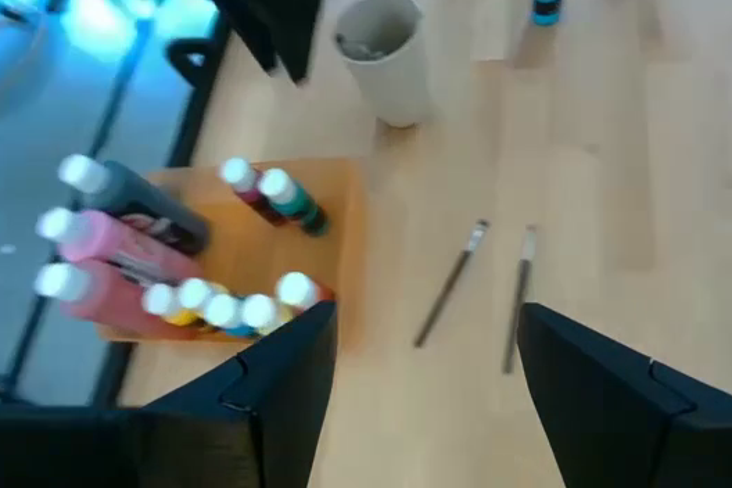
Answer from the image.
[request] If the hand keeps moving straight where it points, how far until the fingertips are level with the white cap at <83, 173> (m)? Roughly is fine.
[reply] 0.28 m
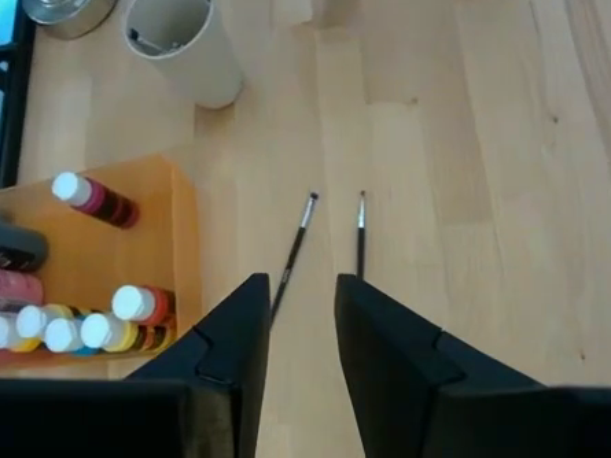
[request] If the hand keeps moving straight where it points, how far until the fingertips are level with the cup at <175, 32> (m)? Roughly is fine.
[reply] 0.37 m
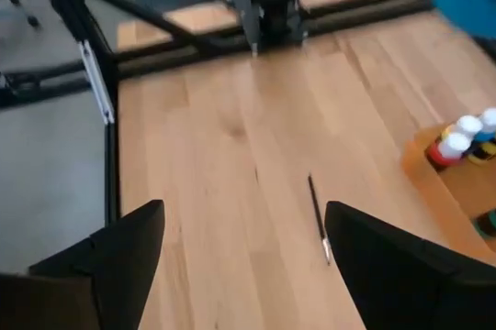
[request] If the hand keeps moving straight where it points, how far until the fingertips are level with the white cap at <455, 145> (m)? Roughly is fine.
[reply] 0.26 m
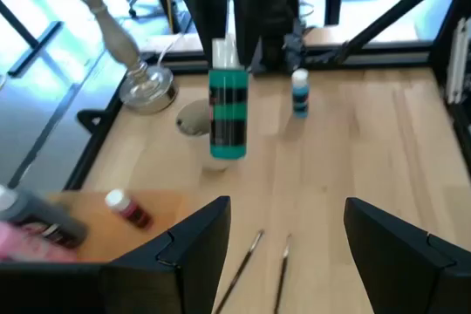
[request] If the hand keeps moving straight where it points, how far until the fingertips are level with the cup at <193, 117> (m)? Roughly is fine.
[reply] 0.38 m
